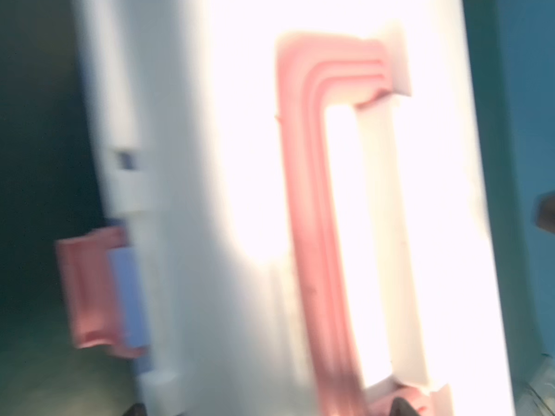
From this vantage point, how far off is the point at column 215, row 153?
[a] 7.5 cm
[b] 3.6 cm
a
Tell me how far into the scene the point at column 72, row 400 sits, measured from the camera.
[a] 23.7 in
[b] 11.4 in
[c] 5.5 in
c
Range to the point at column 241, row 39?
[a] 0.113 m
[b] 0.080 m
b
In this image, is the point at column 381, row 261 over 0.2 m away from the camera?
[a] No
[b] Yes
a
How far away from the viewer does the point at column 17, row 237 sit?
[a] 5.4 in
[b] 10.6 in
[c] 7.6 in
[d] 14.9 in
a
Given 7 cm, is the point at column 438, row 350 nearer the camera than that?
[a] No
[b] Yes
a
